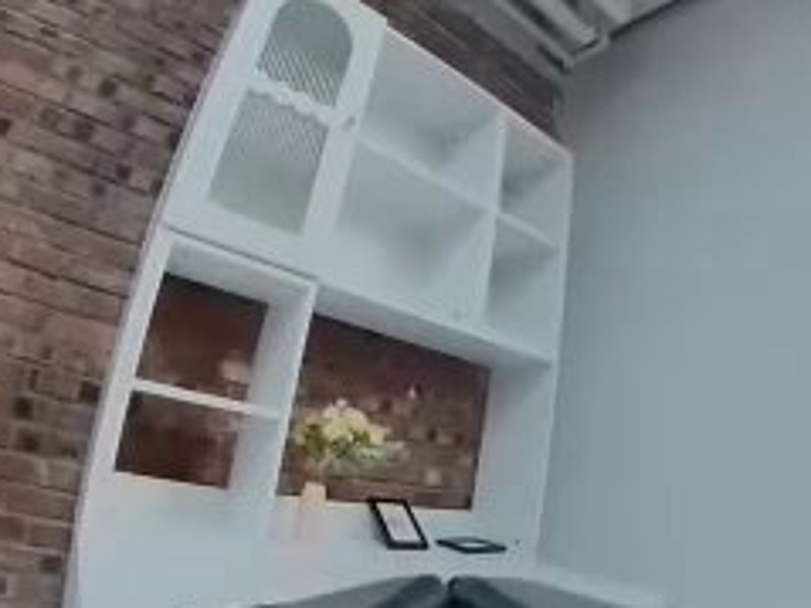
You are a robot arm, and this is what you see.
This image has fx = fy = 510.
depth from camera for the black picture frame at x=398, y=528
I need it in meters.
roughly 1.129 m
